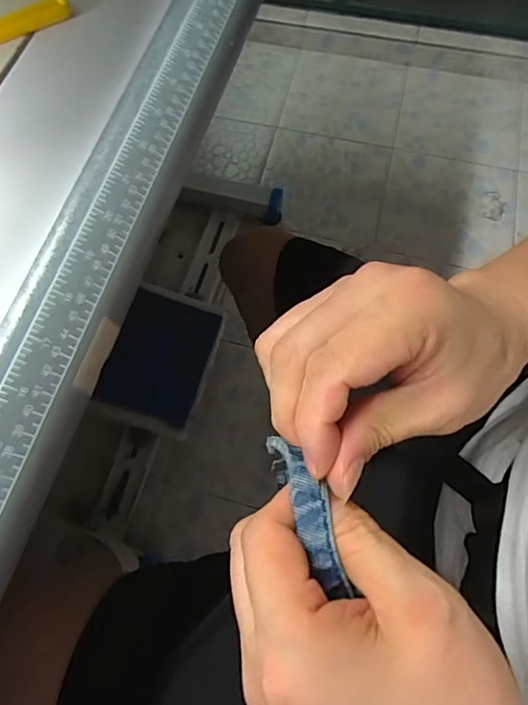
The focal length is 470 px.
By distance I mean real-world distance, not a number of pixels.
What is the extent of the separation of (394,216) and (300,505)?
1067mm

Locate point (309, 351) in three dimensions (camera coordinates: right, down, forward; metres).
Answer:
(0.017, -0.001, 0.187)

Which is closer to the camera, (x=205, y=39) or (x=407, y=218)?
(x=205, y=39)

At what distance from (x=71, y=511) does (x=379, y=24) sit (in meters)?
1.411

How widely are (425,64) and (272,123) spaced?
47.2 cm

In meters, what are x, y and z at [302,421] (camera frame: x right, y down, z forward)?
(0.014, 0.025, 0.182)

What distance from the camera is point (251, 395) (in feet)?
3.183

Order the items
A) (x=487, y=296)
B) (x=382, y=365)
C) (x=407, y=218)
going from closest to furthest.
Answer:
(x=382, y=365) < (x=487, y=296) < (x=407, y=218)

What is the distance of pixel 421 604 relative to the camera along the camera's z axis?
16.2cm

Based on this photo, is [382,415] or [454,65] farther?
[454,65]

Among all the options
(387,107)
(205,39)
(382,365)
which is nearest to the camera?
(382,365)

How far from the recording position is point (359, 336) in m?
0.178

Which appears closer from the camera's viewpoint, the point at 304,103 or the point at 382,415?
the point at 382,415

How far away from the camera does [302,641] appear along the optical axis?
0.499 feet

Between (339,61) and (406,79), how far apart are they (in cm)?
19.5

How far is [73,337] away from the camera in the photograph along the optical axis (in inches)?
9.10

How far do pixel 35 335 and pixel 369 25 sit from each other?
1.413 metres

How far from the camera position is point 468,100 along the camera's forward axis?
4.064 ft

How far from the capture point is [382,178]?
1.157 metres

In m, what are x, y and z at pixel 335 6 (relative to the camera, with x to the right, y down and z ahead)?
(0.200, -0.970, 1.246)

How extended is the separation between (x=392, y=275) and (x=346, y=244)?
3.145 feet

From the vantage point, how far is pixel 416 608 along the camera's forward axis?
161 millimetres

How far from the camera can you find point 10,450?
0.212m
